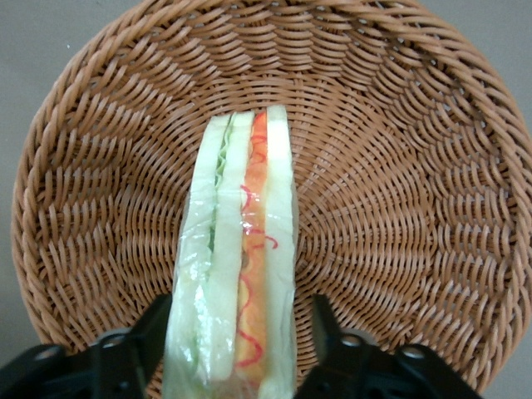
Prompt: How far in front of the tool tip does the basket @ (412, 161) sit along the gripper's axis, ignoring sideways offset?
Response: Looks like 5.9cm.

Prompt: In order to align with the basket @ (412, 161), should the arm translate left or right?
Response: Right.

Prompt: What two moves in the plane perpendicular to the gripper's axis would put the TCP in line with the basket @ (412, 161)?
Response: Move the gripper 10.7cm right and 7.1cm up.

